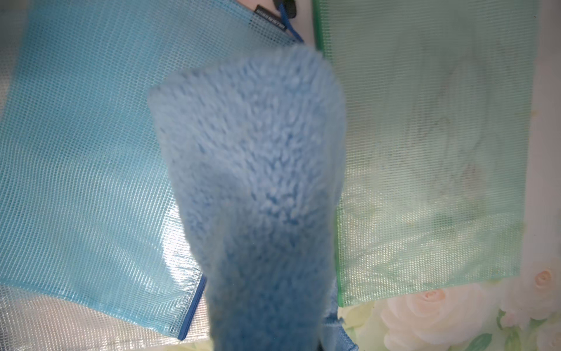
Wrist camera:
Judge whether the point at (124,71) lies more than 34 centimetres away from the camera. (Y/N)
Answer:
N
What is the direct line distance between the green bag @ (425,151) and the blue bag @ (84,151)?
Answer:
About 36.8 centimetres
the blue bag @ (84,151) further than 40 centimetres from cam
(Y/N)
Answer:
N
Can you tell how far the green bag @ (425,151) is from the camera?
Answer:
About 22.4 centimetres
